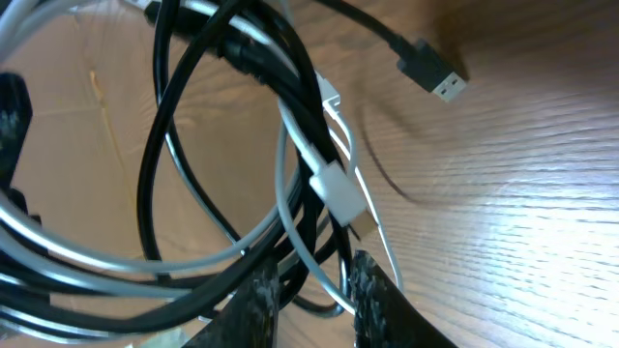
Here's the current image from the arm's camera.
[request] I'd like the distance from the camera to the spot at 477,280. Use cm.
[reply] 16.6 cm
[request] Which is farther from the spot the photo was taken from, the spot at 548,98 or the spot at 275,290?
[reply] The spot at 548,98
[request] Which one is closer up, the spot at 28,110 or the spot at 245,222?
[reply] The spot at 28,110
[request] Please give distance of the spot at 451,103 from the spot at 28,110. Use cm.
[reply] 15.9 cm
